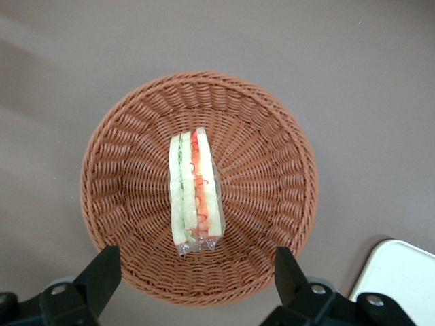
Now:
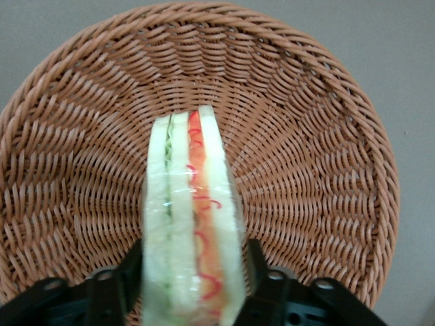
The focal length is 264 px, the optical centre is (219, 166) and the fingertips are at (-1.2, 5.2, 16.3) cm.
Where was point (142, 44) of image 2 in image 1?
[162, 95]
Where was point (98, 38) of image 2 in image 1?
[138, 96]
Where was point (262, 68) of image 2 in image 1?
[232, 102]
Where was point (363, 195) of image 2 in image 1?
[298, 174]
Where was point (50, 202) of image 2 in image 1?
[113, 190]
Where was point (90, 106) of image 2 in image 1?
[133, 132]
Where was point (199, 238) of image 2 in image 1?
[197, 198]
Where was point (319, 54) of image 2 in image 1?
[263, 94]
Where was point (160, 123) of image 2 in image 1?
[174, 139]
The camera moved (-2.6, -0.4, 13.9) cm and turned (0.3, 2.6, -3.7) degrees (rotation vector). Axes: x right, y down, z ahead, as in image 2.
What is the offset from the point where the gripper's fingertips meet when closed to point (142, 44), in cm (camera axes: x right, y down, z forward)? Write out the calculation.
Same point in image 1: (162, 95)
Lens distortion: small
With the camera's turn undone = (162, 95) rotated by (-0.3, -2.6, 3.7) degrees = (154, 92)
Shift in y = 92 − 44 = 48 px
Pixels from centre = 92 − 166 = -74 px
Depth = (focal length × move down − pixels from centre × move ahead) / shift = (264 × (-0.4) − (-74) × 13.9) / 48 = (-105.6 − (-1028.6)) / 48 = 923 / 48 = 19.2 cm
Right of the camera = (x − centre x) × depth / focal length = (142 − 219) × 19.2 / 264 = -5.6 cm
Down from the camera = (y − centre y) × depth / focal length = (44 − 166) × 19.2 / 264 = -8.9 cm
From the fingertips = (right, down, depth) − fingertips = (-5.6, -8.9, 19.2) − (-1.2, 5.2, 16.3) = (-4.4, -14.1, 2.9) cm
Would closing now pinch that exact spot? no
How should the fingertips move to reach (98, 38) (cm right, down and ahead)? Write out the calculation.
Same point in image 1: (138, 96)
Lens distortion: small
With the camera's turn undone = (138, 96) rotated by (-0.3, -2.6, 3.7) degrees = (130, 91)
Shift in y = 91 − 38 = 53 px
Pixels from centre = 91 − 166 = -75 px
Depth = (focal length × move down − pixels from centre × move ahead) / shift = (264 × (-0.4) − (-75) × 13.9) / 53 = (-105.6 − (-1042.5)) / 53 = 936.9 / 53 = 17.7 cm
Right of the camera = (x − centre x) × depth / focal length = (98 − 219) × 17.7 / 264 = -8.1 cm
Down from the camera = (y − centre y) × depth / focal length = (38 − 166) × 17.7 / 264 = -8.6 cm
From the fingertips = (right, down, depth) − fingertips = (-8.1, -8.6, 17.7) − (-1.2, 5.2, 16.3) = (-6.9, -13.8, 1.4) cm
Would closing now pinch that exact spot? no
